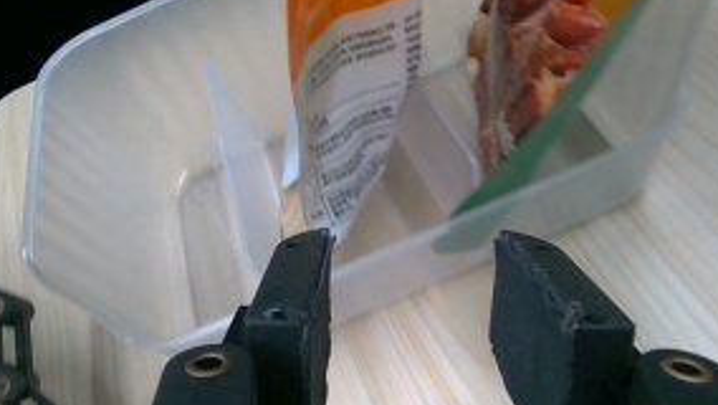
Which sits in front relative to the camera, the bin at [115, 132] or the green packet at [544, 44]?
Looks like the green packet.

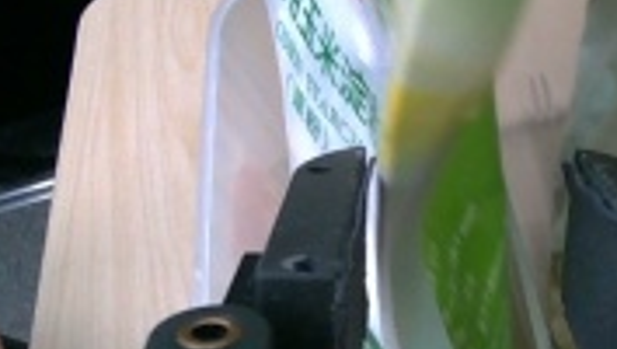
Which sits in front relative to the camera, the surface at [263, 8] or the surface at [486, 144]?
Looks like the surface at [486, 144].

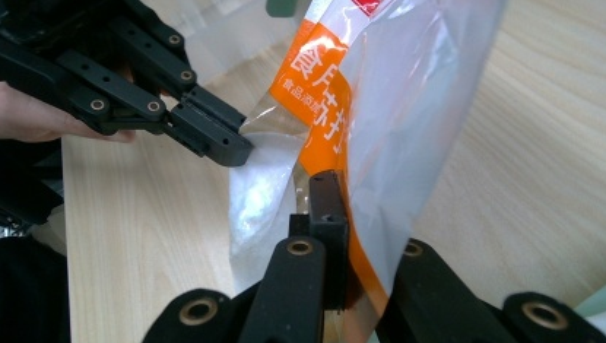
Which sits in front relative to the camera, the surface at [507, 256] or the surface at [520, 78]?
Looks like the surface at [507, 256].

